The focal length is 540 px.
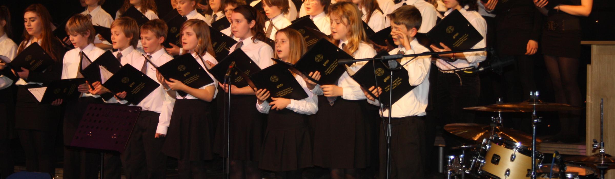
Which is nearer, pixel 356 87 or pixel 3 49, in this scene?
pixel 356 87

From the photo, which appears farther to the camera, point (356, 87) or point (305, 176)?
point (305, 176)

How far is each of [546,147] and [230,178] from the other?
2373 millimetres

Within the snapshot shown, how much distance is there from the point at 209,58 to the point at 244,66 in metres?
0.59

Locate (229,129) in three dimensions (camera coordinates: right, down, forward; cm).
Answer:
(-47, 24, 328)

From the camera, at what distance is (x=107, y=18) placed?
5848mm

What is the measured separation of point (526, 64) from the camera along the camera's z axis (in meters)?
4.36

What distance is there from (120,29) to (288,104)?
166cm

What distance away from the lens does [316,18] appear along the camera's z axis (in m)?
4.80

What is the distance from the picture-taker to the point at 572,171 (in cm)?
327

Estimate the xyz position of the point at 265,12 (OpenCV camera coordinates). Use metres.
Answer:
(-0.40, -0.72, 5.10)

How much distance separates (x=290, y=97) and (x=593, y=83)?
7.38ft

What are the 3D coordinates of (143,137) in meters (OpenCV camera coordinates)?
(-1.23, 0.36, 4.07)

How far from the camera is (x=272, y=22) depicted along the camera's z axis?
191 inches

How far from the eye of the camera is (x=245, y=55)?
11.8 feet

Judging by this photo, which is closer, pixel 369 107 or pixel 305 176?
pixel 369 107

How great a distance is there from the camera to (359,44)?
3.75m

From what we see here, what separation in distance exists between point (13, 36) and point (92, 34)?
3345 mm

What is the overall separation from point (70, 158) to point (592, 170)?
3.87 metres

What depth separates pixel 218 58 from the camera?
14.2ft

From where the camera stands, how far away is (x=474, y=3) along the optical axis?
4.18 m
